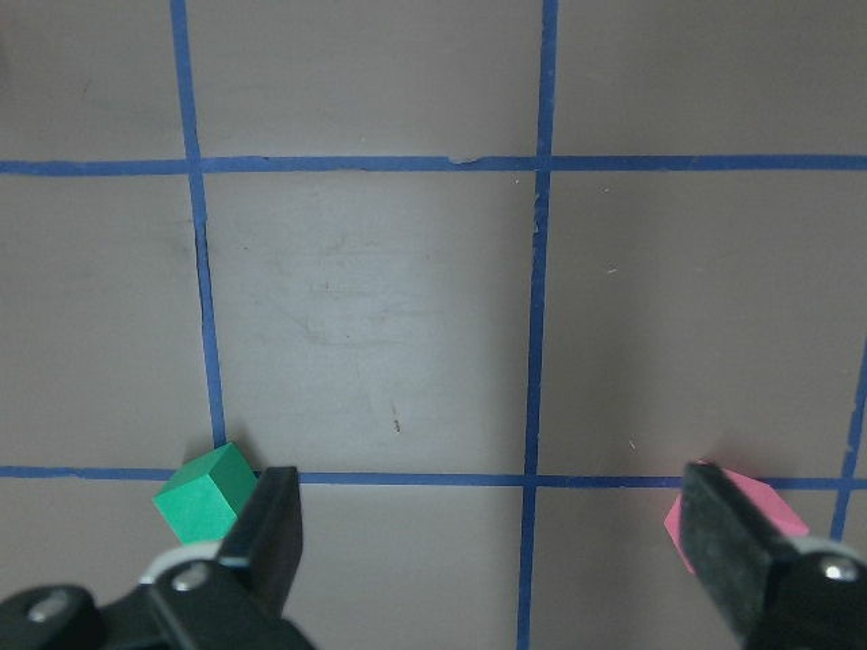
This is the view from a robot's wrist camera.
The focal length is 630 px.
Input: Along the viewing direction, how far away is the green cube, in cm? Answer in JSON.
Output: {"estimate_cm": 44.0}
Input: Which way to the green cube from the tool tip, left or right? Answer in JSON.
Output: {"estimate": "left"}
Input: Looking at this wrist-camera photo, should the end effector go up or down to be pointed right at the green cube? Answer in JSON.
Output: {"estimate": "down"}
